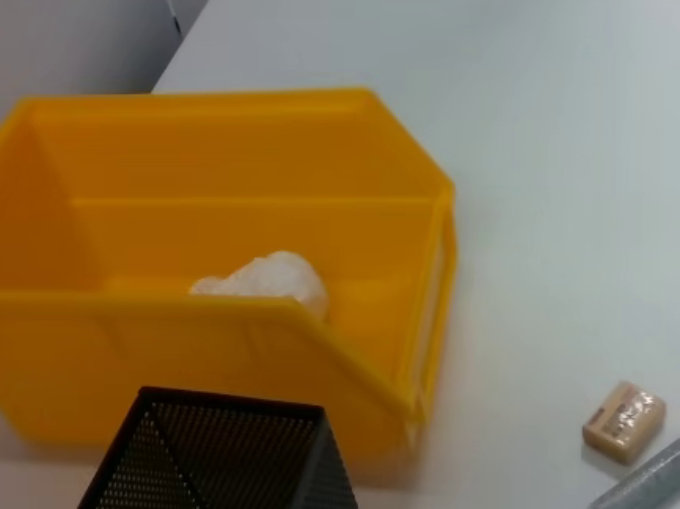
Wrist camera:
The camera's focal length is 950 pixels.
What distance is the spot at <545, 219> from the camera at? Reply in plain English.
Roughly 0.527 meters.
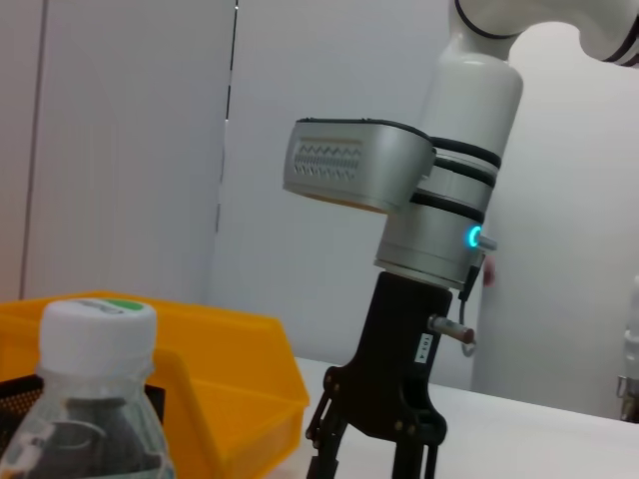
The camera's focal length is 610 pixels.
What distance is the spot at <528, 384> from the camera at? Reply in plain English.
Roughly 2.497 meters.
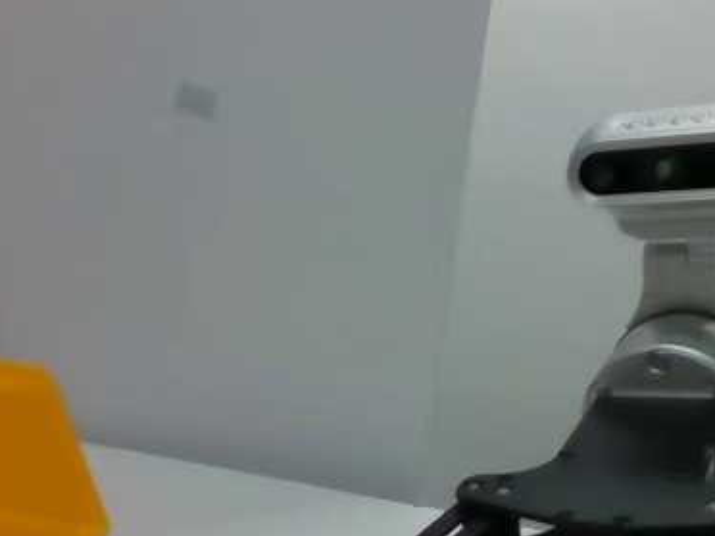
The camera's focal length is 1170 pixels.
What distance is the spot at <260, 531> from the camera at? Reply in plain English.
Roughly 0.686 meters.
